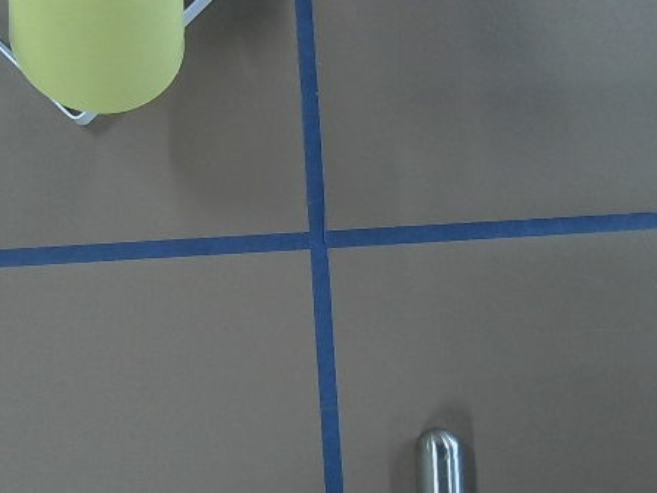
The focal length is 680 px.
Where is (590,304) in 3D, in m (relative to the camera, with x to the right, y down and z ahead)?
(0.147, 0.033, 0.392)

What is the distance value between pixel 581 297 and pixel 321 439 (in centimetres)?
16.6

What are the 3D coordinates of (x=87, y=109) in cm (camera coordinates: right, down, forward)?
(-10.4, -5.9, 28.8)

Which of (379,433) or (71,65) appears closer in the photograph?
(71,65)

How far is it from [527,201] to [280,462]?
0.657 feet

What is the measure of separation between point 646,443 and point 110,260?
1.029 feet

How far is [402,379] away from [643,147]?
19.2 centimetres

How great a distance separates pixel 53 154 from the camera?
14.65 inches

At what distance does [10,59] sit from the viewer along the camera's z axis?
1.218 feet

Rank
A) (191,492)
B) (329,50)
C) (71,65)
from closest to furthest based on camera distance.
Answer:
(71,65), (191,492), (329,50)

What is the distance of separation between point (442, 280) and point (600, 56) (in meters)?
0.160

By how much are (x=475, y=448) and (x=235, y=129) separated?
0.727 feet

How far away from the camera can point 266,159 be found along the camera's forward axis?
38.2 cm

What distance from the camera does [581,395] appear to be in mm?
388

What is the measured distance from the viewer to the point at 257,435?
37.1 cm

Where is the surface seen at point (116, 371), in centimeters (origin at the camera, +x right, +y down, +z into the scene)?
(-11.6, 6.8, 36.7)

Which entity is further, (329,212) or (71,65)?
(329,212)

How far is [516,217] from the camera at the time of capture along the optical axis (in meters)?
0.392

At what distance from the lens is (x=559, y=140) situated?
0.398 m

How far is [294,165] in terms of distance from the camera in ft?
1.258

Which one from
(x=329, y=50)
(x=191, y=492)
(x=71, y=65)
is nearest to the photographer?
(x=71, y=65)

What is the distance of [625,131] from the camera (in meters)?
0.401
